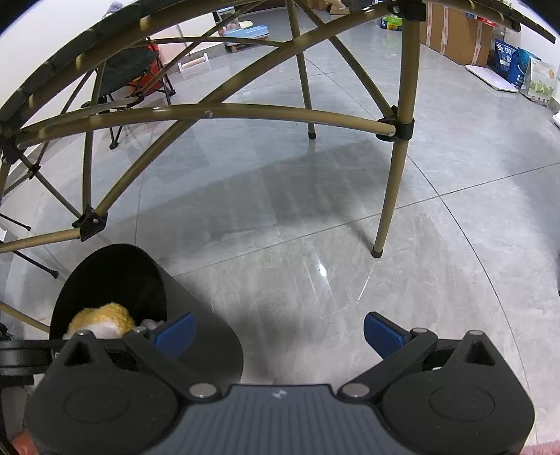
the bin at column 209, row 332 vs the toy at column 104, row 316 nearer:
toy
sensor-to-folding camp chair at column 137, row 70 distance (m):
0.821
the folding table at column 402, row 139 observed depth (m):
0.262
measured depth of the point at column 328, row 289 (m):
0.504
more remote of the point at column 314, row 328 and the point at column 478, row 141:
point at column 478, row 141
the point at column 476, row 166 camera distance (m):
0.602
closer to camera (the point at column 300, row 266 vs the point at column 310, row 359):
point at column 310, row 359
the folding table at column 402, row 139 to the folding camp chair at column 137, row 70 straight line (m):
1.193
